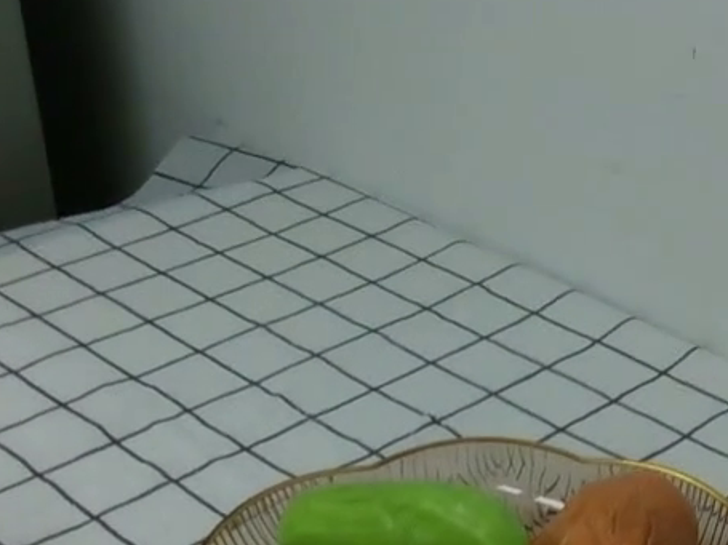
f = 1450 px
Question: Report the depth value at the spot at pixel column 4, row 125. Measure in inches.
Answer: 38.9

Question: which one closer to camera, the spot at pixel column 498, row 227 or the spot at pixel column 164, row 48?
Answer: spot at pixel column 498, row 227

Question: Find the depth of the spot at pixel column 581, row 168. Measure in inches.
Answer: 31.0

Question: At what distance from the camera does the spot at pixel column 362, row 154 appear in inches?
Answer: 36.8

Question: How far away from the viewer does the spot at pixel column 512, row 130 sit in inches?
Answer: 32.3

